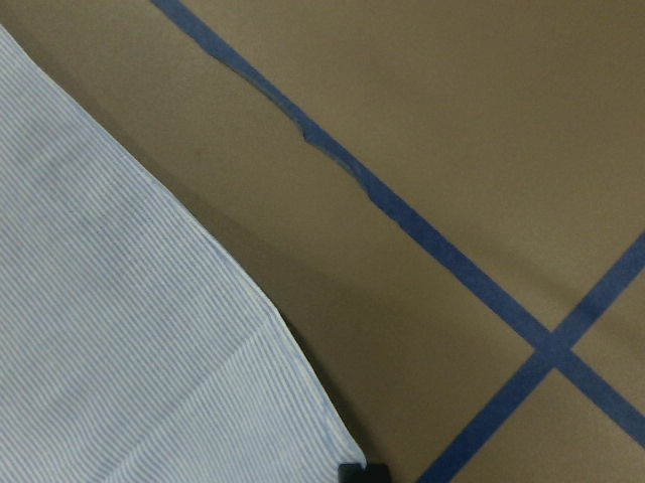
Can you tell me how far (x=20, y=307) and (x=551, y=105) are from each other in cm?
25.9

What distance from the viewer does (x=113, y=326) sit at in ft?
0.68

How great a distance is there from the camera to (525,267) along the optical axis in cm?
20.3

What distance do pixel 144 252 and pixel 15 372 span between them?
0.258 feet

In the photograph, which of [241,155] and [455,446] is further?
[241,155]

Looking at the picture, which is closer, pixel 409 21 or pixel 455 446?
pixel 455 446

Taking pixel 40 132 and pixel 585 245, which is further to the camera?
pixel 40 132

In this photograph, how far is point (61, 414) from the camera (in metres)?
0.20

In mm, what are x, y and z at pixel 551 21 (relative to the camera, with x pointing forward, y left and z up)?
(214, -105, 101)

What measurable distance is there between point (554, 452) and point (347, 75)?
0.619 feet

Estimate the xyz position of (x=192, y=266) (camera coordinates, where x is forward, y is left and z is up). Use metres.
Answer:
(0.209, 0.059, -0.012)

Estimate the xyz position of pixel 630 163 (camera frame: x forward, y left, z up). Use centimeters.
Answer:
(20.4, -13.5, 3.4)

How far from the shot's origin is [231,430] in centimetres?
19.6

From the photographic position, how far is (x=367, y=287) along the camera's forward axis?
8.19 inches

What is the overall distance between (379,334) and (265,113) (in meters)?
0.12

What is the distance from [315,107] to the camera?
8.63 inches

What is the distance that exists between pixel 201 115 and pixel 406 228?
11.2 centimetres

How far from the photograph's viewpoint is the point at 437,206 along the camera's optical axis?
8.25 inches

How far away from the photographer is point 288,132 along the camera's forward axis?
21.9 centimetres

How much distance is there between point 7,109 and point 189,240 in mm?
116

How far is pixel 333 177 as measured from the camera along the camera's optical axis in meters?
0.21
